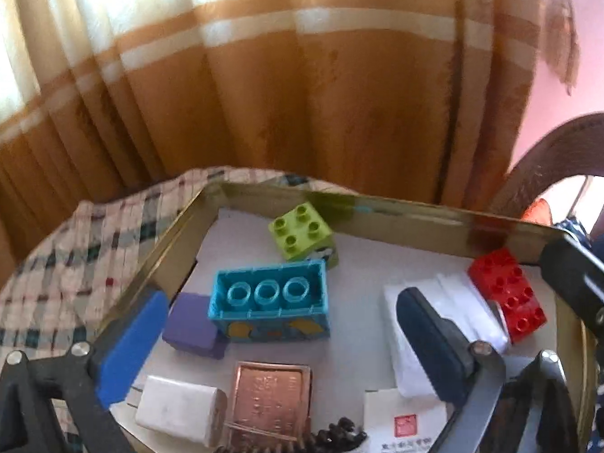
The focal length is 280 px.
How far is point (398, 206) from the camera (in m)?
0.165
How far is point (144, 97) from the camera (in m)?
0.400
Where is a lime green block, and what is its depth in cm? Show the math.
Position in the image: (302, 235)
Edges: (282, 253), (329, 228)
Size in the image = √((329 − 282)² + (253 − 228)²) = 53 px
Physical size ≈ 3.2 cm
Distance = focal length × physical size / size in the image = 280 × 3.2 / 53 = 16.9 cm
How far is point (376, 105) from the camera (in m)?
0.395
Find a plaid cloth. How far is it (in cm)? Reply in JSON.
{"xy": [54, 302], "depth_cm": 21.3}
